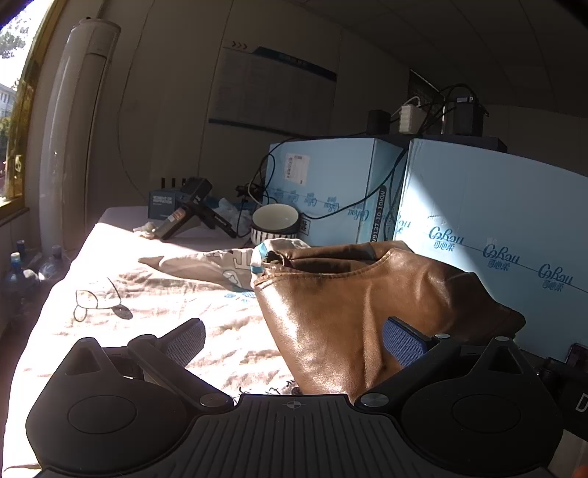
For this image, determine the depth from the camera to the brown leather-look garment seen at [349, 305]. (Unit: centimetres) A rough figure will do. The brown leather-look garment seen at [349, 305] sits about 24 centimetres away.
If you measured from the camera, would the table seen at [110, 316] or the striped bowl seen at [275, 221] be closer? The table.
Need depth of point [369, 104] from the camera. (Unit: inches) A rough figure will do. 104 inches or so.
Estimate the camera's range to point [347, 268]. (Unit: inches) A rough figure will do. About 12 inches.
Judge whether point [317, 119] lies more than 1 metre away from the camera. yes
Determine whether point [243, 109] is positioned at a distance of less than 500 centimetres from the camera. yes
